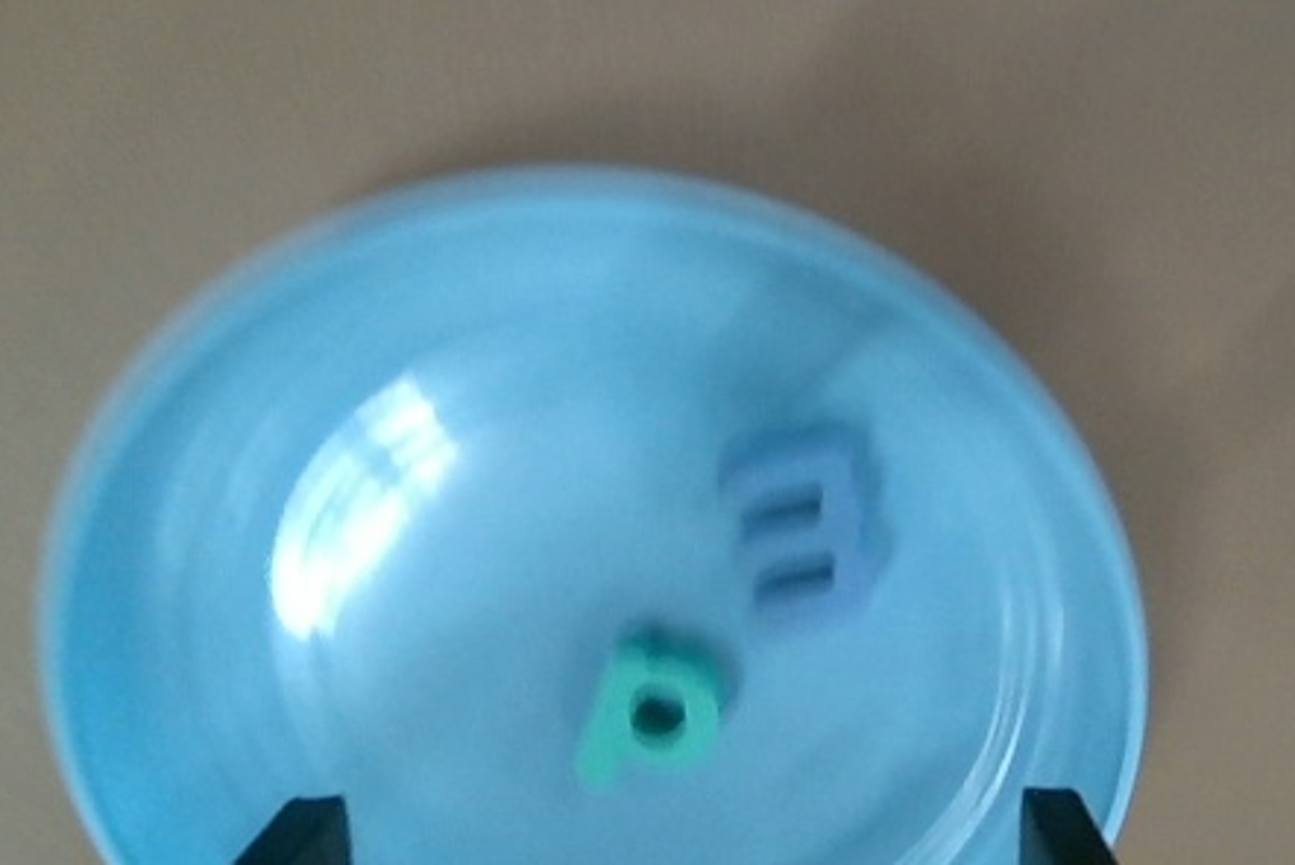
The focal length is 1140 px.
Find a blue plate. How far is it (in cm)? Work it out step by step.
Pixel: (593, 520)
Edges: (45, 623), (1141, 623)
Apparent size = 1141 − 45 = 1096 px
True size ≈ 19.2 cm
Depth = focal length × true size ÷ apparent size = 1140 × 19.2 ÷ 1096 = 20.0 cm
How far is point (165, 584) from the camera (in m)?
0.208
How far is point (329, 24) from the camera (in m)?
0.188
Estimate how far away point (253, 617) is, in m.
0.215
